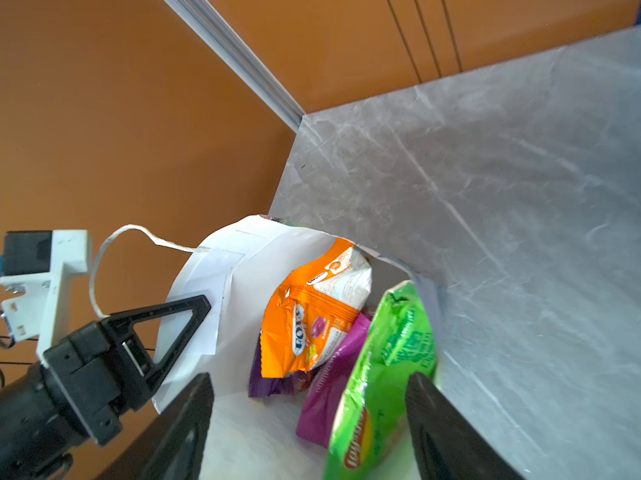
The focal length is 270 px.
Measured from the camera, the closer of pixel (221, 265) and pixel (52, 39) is pixel (221, 265).
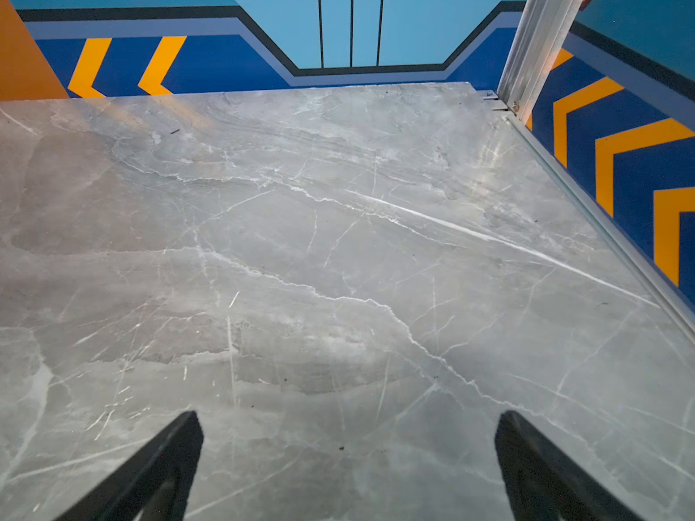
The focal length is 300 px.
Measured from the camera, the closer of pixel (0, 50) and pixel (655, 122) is pixel (655, 122).
